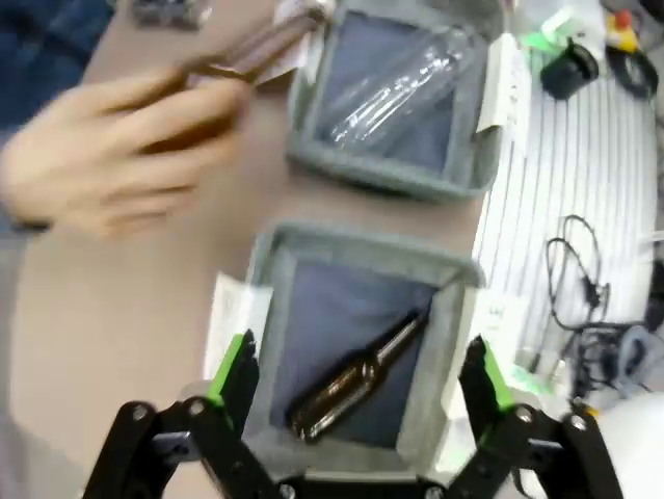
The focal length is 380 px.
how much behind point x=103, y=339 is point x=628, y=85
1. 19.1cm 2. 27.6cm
1.
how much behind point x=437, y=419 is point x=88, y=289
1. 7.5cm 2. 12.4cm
1.
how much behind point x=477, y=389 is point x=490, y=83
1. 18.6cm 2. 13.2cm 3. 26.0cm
3.
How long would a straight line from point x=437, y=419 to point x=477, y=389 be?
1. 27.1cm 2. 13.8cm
1.
